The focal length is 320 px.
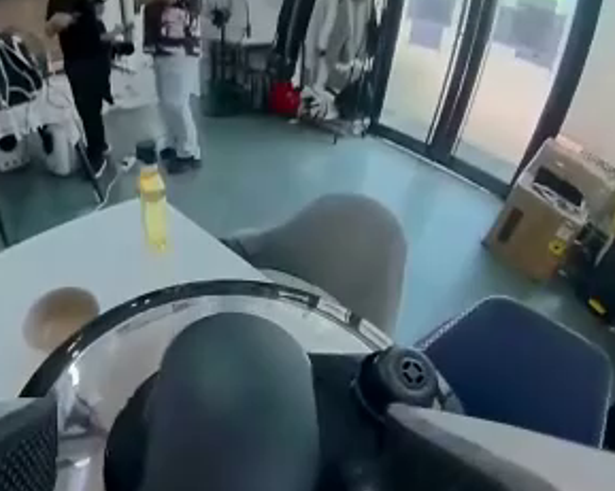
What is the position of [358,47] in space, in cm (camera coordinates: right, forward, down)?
(73.6, 375.8, -242.8)

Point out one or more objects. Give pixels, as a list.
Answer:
- lid knob (220,415)

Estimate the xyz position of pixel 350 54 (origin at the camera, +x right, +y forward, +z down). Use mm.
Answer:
(617, 3736, -2328)

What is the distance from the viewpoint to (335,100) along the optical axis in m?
4.503

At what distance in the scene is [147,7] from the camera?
2080mm

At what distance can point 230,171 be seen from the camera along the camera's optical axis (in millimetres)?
3323

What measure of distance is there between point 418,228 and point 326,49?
248.3 centimetres

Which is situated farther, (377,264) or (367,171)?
(367,171)

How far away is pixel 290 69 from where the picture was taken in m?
4.719

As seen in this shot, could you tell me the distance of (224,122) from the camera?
4460mm

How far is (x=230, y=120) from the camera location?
456.6cm

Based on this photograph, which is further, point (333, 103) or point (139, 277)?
point (333, 103)

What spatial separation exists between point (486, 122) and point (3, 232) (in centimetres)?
504.5

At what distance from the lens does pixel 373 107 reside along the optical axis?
4.590 metres

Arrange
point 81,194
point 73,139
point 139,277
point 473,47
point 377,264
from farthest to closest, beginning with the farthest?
point 473,47 → point 81,194 → point 73,139 → point 377,264 → point 139,277

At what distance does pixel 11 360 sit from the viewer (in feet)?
1.354

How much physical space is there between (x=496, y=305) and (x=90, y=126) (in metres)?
3.405

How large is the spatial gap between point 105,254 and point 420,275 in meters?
2.383
